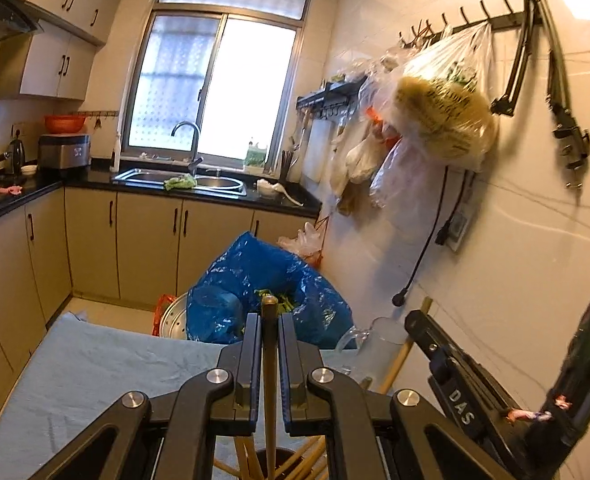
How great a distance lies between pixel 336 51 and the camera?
148.9 cm

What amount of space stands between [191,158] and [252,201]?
2.324 ft

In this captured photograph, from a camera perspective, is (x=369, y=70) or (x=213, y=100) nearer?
(x=369, y=70)

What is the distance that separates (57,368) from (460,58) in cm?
93.4

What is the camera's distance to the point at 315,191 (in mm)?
1581

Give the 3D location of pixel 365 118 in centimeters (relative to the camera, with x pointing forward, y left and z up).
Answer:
(78.5, -22.6, 37.7)

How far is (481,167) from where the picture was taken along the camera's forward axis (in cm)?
48.8

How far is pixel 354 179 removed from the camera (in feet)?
2.92

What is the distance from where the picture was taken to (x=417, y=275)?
668 millimetres

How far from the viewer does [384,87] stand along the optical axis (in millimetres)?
483

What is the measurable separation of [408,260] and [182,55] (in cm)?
196.6

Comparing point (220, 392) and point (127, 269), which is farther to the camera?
point (127, 269)

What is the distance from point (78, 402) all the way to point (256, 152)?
70.47 inches

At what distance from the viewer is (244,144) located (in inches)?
73.50

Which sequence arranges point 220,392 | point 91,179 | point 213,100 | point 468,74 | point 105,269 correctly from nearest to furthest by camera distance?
point 220,392
point 468,74
point 91,179
point 105,269
point 213,100

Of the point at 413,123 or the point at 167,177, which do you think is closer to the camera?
the point at 413,123

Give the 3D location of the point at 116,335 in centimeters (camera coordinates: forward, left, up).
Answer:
(42.7, 34.1, -18.3)

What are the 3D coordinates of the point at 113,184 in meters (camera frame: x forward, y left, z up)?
(1.164, 0.918, 0.297)

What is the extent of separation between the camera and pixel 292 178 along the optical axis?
183.4cm

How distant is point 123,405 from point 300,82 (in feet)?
6.60

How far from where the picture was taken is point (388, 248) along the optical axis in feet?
2.68

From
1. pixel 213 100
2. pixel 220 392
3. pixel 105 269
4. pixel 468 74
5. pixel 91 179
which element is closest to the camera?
pixel 220 392

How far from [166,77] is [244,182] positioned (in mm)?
1021
